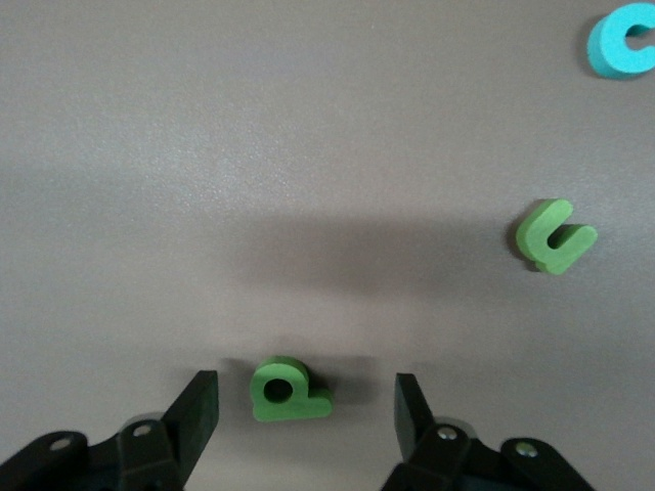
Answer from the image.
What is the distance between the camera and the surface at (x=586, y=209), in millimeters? 159
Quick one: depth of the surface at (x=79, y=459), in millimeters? 104
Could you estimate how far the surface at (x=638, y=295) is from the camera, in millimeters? 163
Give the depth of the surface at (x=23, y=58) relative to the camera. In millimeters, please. 154
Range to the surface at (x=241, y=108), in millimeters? 156
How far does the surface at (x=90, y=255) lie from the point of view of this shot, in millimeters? 162
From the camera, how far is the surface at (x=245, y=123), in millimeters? 157
